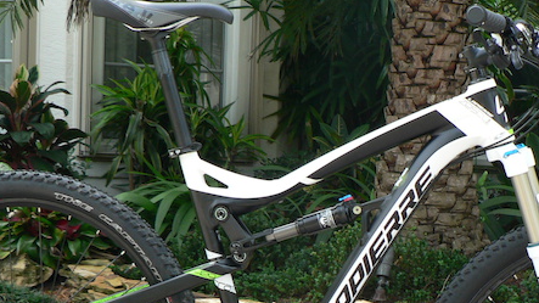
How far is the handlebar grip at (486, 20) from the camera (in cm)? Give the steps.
Edges: (465, 12), (507, 26)
Actual size ≈ 7.3 cm
Apparent size = sqrt((507 - 465)^2 + (26 - 12)^2) = 44 px
Focal length ≈ 1210 px
Distance from the camera = focal length * actual size / apparent size = 1210 * 7.3 / 44 = 200.8 cm
